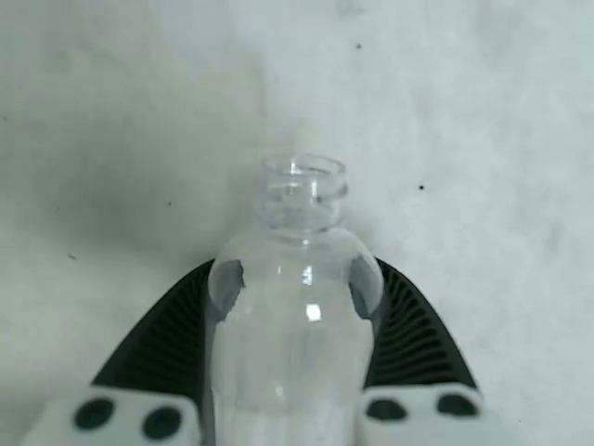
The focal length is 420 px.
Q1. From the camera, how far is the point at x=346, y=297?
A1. Around 0.120 m.

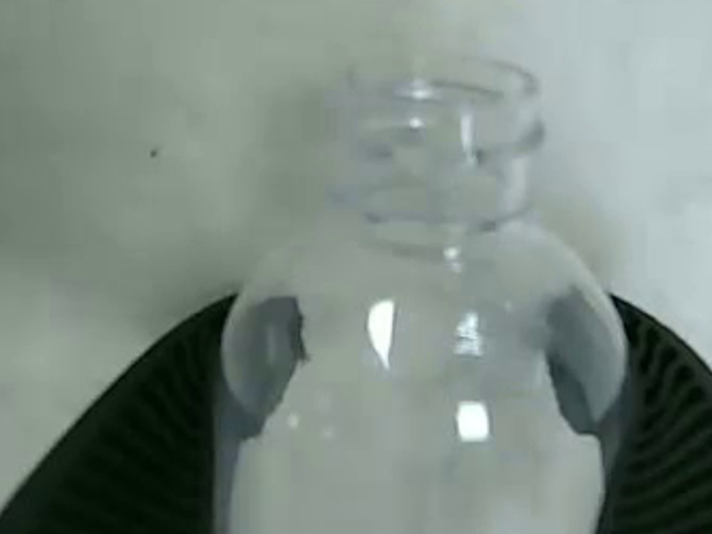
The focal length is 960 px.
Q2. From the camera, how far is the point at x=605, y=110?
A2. Around 0.113 m.

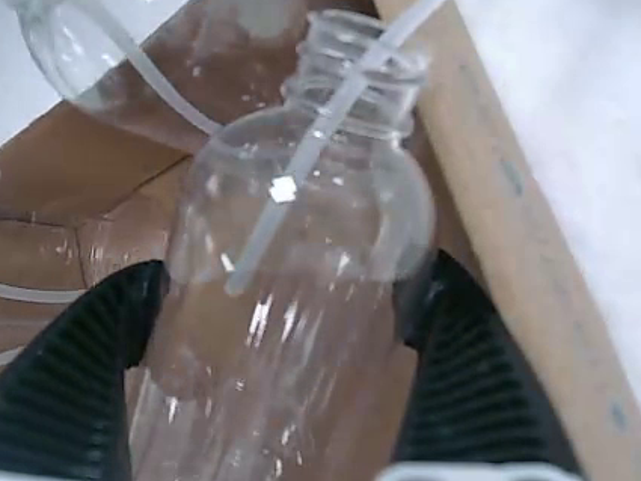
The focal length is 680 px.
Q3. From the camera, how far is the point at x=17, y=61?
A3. Around 0.288 m.

